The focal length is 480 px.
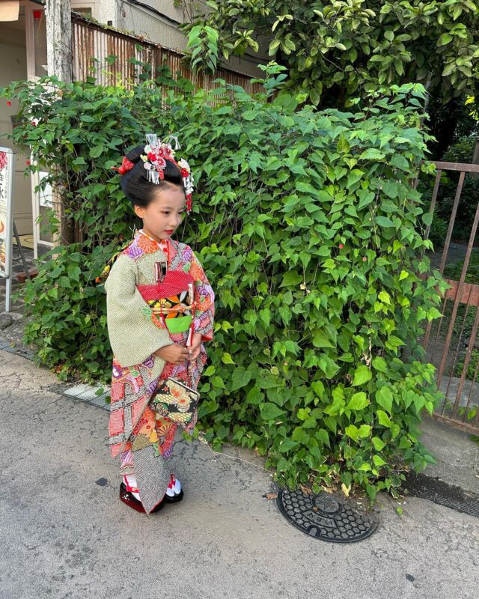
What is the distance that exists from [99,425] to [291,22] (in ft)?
14.6

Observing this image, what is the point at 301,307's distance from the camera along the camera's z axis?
262cm

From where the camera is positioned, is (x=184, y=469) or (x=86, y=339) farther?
(x=86, y=339)

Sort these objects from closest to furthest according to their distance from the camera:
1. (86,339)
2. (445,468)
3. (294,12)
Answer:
(445,468) < (86,339) < (294,12)

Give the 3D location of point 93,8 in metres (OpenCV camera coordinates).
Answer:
(-1.52, -3.02, 4.99)

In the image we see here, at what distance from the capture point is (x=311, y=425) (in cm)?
268

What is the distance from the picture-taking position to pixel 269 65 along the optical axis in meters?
2.94

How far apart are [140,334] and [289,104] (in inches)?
68.9

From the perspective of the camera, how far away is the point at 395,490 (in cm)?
274

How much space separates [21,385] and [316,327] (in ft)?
7.73

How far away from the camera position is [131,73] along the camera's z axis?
4848 millimetres

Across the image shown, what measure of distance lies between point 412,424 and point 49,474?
2066 millimetres

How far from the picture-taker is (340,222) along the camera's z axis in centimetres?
253

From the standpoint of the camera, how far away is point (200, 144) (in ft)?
9.46

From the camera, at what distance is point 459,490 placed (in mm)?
2855

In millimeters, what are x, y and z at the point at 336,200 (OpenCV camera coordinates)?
(505, -516, 2500)

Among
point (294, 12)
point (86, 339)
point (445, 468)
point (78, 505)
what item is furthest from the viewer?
point (294, 12)

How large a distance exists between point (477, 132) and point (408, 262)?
1364 centimetres

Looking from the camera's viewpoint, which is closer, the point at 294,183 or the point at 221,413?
the point at 294,183

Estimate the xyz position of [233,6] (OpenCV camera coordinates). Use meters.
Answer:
(-0.06, -3.17, 5.19)

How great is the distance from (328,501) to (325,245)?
141 centimetres

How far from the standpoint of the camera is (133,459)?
2352 mm

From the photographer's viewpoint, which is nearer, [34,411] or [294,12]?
[34,411]
